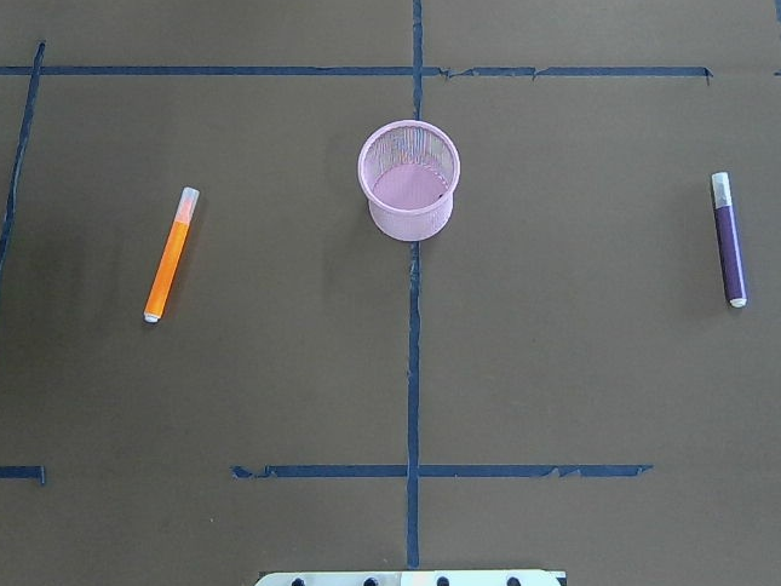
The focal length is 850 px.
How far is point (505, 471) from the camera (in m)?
0.759
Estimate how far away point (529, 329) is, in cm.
79.9
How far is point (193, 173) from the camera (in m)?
0.855
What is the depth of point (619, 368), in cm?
79.1
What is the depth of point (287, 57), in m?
0.901
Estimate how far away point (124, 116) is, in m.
0.884
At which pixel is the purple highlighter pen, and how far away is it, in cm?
(730, 252), 82.4 cm
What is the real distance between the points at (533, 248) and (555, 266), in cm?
2.7
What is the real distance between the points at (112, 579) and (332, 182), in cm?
40.0
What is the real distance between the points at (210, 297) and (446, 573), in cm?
32.9
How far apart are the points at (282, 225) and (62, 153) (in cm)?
23.9
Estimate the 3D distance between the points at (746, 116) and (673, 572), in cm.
44.8
